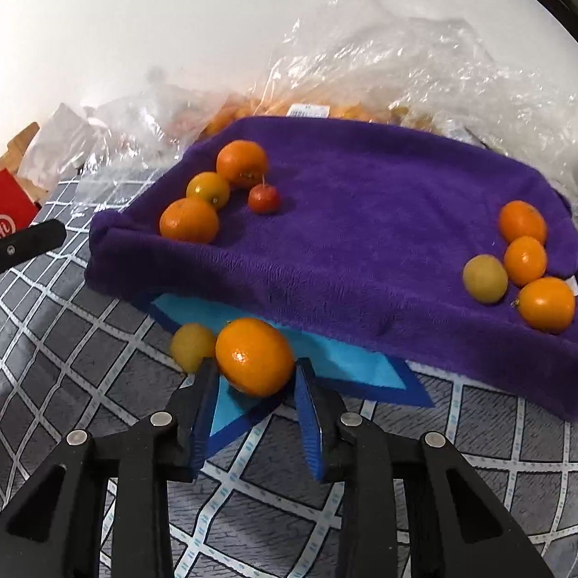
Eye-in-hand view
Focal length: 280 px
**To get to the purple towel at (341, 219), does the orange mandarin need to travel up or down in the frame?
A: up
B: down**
A

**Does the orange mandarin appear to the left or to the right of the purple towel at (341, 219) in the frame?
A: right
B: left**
B

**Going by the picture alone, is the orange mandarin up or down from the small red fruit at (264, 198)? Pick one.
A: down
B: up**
A

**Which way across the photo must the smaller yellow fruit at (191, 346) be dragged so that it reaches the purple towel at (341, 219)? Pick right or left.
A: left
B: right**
B

